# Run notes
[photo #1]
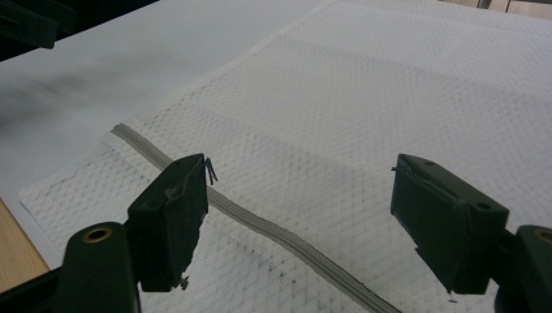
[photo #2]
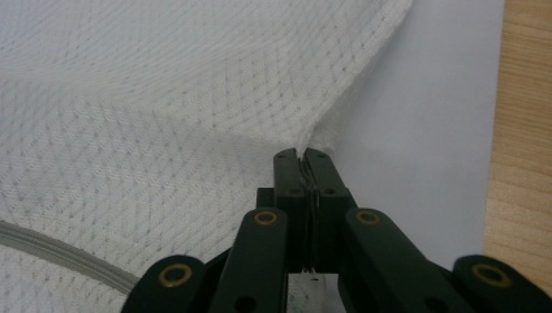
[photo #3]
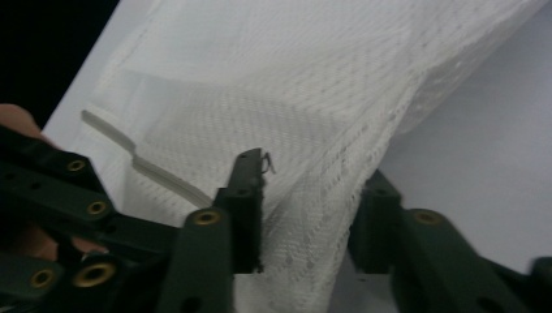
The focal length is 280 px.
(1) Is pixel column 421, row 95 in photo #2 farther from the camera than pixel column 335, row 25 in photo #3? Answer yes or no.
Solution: no
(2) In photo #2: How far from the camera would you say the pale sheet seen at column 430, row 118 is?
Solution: 0.145 meters
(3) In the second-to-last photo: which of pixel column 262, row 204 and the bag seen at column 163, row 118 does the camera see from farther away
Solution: the bag seen at column 163, row 118
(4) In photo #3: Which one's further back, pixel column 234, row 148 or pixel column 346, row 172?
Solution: pixel column 234, row 148
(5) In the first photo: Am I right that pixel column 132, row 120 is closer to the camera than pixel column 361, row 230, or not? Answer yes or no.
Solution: no
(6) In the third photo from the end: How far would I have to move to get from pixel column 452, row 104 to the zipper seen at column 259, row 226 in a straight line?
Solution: 0.204 meters
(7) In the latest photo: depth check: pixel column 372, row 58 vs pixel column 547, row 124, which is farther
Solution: pixel column 372, row 58
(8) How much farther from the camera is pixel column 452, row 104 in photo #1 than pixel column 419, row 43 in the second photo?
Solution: 0.093 meters
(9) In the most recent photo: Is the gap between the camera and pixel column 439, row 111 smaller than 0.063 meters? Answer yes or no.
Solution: no
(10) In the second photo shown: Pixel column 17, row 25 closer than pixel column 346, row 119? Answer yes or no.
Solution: no
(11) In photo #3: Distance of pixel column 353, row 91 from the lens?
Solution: 0.130 meters
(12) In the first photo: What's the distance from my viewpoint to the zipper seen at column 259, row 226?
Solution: 0.185 meters
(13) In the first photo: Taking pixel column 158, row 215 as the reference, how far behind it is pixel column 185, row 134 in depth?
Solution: 0.186 meters
